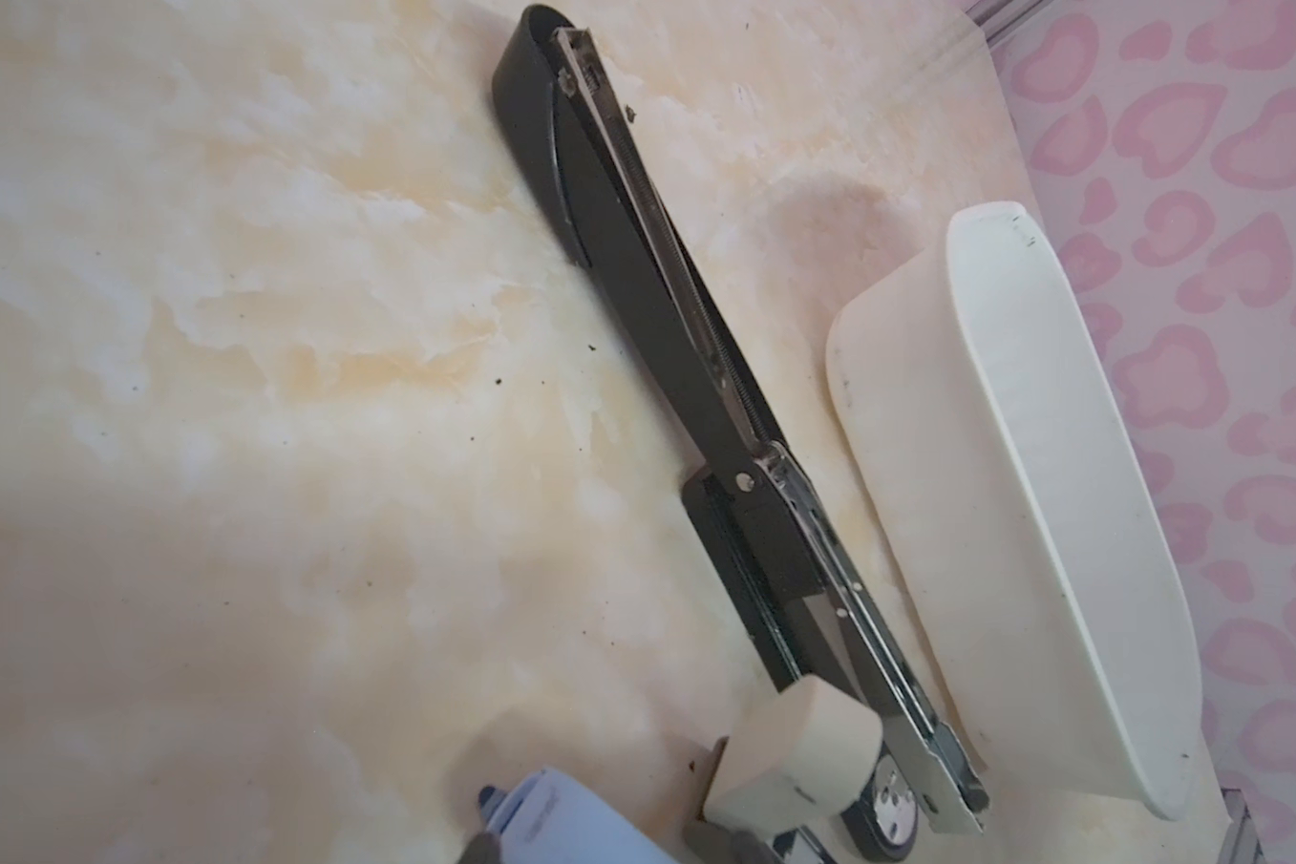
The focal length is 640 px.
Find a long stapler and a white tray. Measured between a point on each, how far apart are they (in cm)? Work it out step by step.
Long stapler: at (816, 627), depth ≈ 21.2 cm
White tray: at (962, 365), depth ≈ 22.9 cm
Difference in the image plane ≈ 10.3 cm
Depth difference = 22.9 - 21.2 = 1.7 cm
Distance = √(difference in the image plane² + depth difference²) = √(10.3² + 1.7²) = 10.4 cm
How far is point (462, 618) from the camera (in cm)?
15.7
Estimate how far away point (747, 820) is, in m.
0.16
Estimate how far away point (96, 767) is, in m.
0.11
